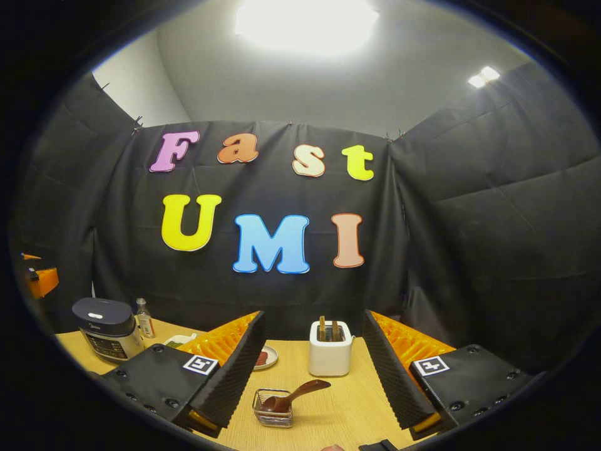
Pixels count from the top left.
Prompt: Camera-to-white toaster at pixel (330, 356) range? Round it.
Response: 45 cm

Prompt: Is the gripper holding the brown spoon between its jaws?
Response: No, the spoon is resting on a small wire basket on the table.

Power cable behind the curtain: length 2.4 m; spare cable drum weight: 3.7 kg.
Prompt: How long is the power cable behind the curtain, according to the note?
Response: 2.4 m

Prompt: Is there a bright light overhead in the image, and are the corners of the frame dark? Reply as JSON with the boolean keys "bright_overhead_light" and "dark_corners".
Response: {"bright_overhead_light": true, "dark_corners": true}

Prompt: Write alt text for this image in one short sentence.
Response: A wide-angle view of a gripper's two jaws over a wooden table with kitchen items, facing a black curtain with colourful letters.

